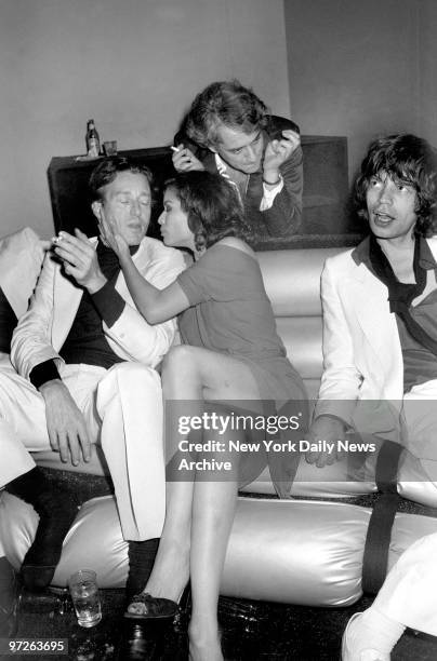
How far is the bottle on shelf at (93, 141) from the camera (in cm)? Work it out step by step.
Endpoints: (91, 119), (94, 158)
True span ≈ 19.3 cm
Apparent span = √((94 − 91)² + (158 − 119)²) = 39 px
Focal length ≈ 660 px
Distance from the camera = focal length × true span / apparent span = 660 × 19.3 / 39 = 326.6 cm
